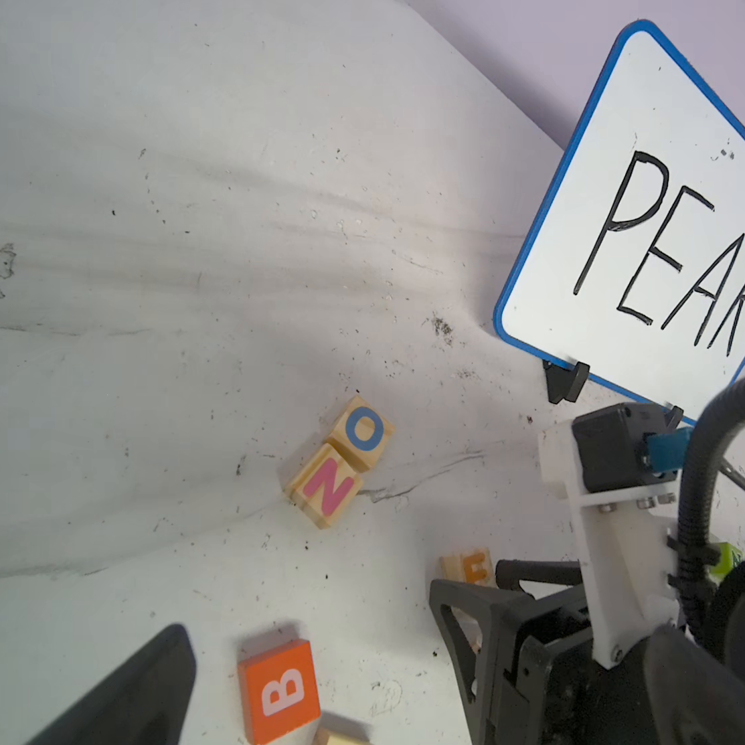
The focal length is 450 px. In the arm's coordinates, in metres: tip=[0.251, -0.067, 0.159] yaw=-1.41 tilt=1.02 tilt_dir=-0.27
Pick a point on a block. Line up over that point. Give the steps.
Block: at (278, 676)
Going straight down, the gripper lands at: (248, 628)
Error right in the image ~ 0.011 m
Error up in the image ~ -0.017 m
Image right, in the arm's axes = (cos(yaw), sin(yaw)) = (cos(-1.41), sin(-1.41)) = (0.160, -0.987)
Image up, in the arm's axes = (-sin(yaw), cos(yaw)) = (0.987, 0.160)
Move = error right * image right + error up * image up = 0.011 * (0.160, -0.987) + (-0.017) * (0.987, 0.160) = (-0.015, -0.014) m
Goal = tip + move = (0.251, -0.067) + (-0.015, -0.014) = (0.236, -0.081) m
Length of the move = sqrt((-0.015)**2 + (-0.014)**2) = 0.021 m
Lined up already (within 0.02 m)? 0.021 >= 0.02, so no
